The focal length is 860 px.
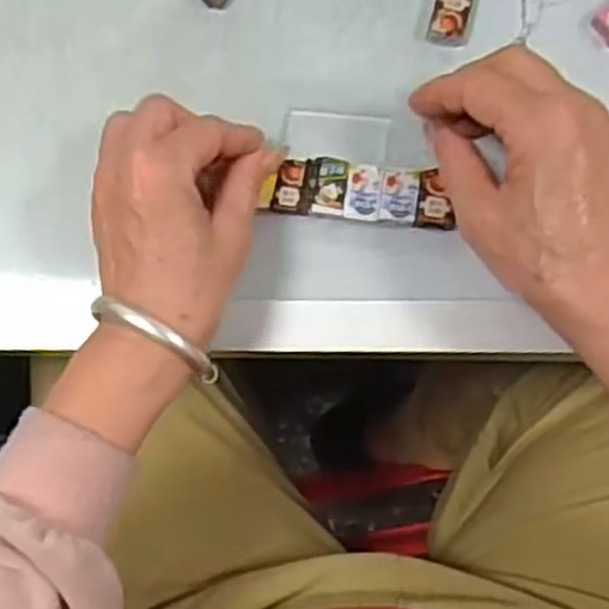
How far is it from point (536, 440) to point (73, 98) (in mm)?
328

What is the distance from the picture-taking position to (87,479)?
0.320 metres

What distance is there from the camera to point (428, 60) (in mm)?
429

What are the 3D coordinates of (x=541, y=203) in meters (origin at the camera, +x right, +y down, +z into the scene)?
(0.091, -0.038, 0.350)

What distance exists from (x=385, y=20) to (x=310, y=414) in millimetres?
649

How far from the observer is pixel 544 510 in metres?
0.479

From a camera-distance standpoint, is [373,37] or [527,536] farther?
[527,536]

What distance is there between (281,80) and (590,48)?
144 millimetres

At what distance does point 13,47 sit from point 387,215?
0.206 meters

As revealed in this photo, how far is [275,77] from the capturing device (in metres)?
0.432

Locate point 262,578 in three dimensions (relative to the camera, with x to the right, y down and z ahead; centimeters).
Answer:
(-2.3, 15.1, 46.0)

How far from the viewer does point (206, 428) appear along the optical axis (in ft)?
1.674

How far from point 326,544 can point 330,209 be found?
0.218 m

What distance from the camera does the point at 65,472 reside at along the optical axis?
31.7 cm

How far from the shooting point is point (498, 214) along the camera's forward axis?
1.195 feet

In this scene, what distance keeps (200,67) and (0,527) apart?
0.246 m

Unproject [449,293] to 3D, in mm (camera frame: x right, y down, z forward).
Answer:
(66, -4, 409)

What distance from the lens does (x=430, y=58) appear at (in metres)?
0.429

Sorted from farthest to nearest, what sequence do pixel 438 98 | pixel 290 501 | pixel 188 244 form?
pixel 290 501 > pixel 438 98 > pixel 188 244

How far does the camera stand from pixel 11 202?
1.388 ft

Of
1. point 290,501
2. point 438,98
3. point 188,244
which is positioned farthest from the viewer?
point 290,501

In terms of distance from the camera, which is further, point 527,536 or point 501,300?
point 527,536

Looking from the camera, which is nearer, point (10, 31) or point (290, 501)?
point (10, 31)
